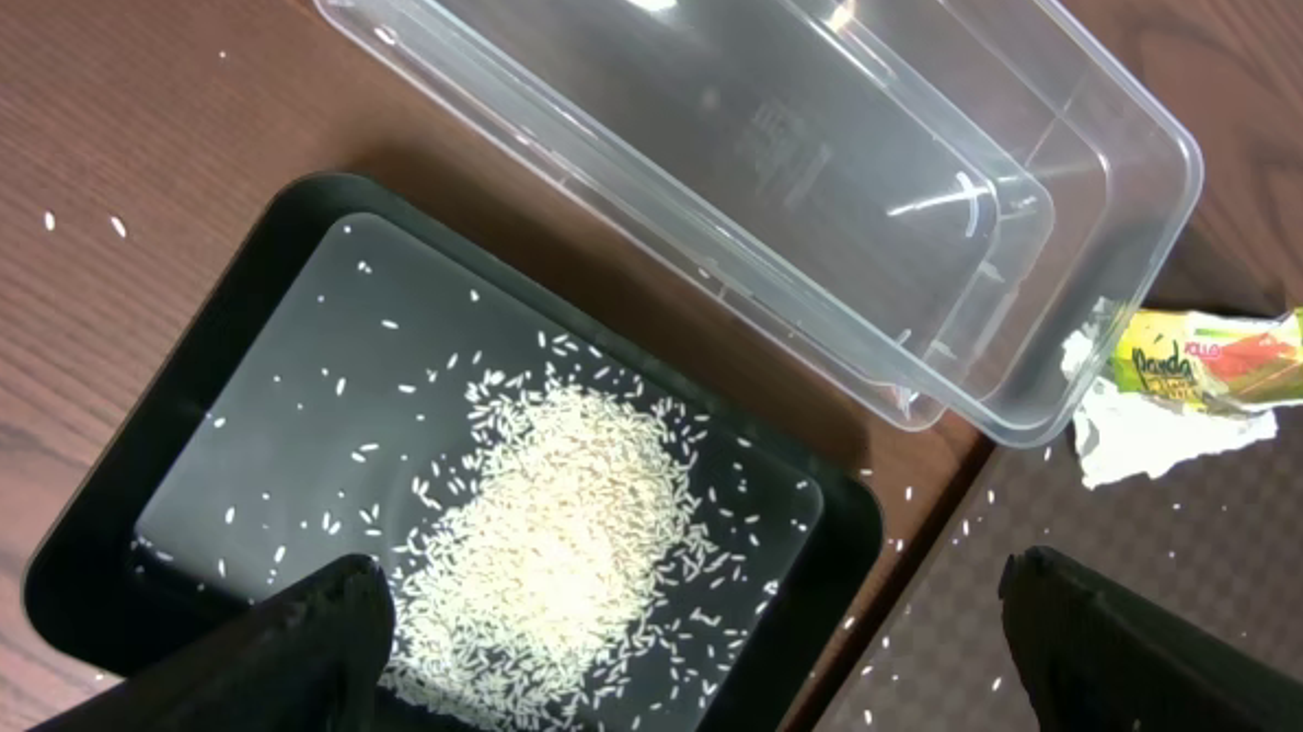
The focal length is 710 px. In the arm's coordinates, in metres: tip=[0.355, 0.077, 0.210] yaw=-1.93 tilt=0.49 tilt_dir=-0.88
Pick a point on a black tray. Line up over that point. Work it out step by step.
Black tray: pixel (239, 437)
Going straight down, the gripper lands at: (557, 401)
Gap right in the picture ≈ -0.120 m
Gap up in the picture ≈ -0.012 m
Picture right, in the arm's axes = (cos(yaw), sin(yaw)) = (cos(-1.93), sin(-1.93)) = (-0.352, -0.936)
Picture up, in the arm's axes = (-sin(yaw), cos(yaw)) = (0.936, -0.352)
Move = gap right * picture right + gap up * picture up = -0.120 * (-0.352, -0.936) + (-0.012) * (0.936, -0.352) = (0.031, 0.117) m
New position = tip + move = (0.355, 0.077) + (0.031, 0.117) = (0.386, 0.194) m
Length of the move = sqrt(0.031^2 + 0.117^2) = 0.121 m
Already lined up (within 0.02 m)? 0.121 >= 0.02, so no
